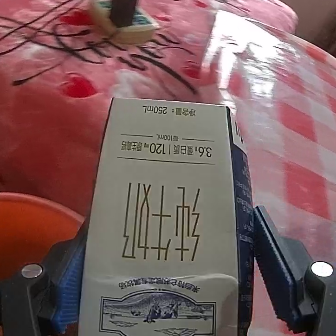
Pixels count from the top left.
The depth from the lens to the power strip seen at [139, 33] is 49.4 cm.
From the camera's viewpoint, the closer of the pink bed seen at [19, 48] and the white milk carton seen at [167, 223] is the white milk carton.
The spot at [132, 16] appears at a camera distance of 47.1 cm.
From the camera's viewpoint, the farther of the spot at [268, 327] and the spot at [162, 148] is the spot at [268, 327].
